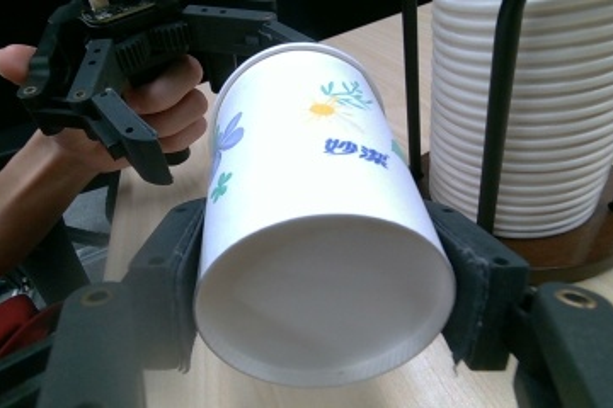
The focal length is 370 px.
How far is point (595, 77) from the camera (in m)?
0.119
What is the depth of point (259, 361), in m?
0.074
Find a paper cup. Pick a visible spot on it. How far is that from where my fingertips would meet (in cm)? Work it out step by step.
Where the fingertips would meet: at (306, 225), depth: about 11.2 cm
Paper cup: at (326, 284), depth: about 6.2 cm
Forward = object depth - fingertip depth = 6.2 - 11.2 = -5.0 cm
Right of the fingertips: about -0.1 cm
Down from the fingertips: about 0.7 cm
Total distance = sqrt(forward^2 + right^2 + down^2) = sqrt((-5.0)^2 + (-0.1)^2 + 0.7^2) = 5.0 cm
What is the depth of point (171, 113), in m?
0.221
